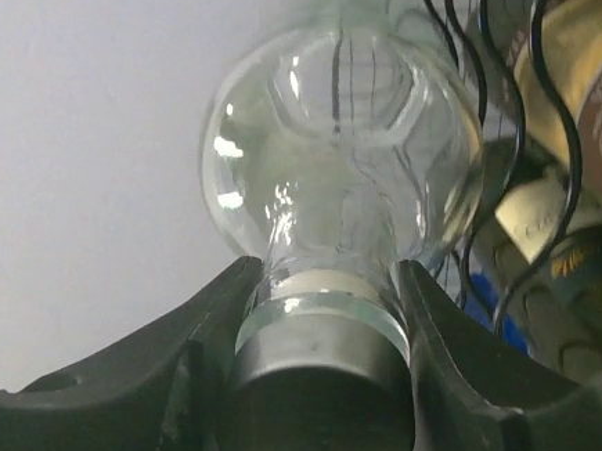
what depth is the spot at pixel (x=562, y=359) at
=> 225 millimeters
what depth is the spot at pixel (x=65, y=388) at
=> 69 millimeters
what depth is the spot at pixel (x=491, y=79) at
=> 303 millimeters
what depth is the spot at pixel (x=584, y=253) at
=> 230 millimeters
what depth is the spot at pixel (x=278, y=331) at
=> 99 millimeters
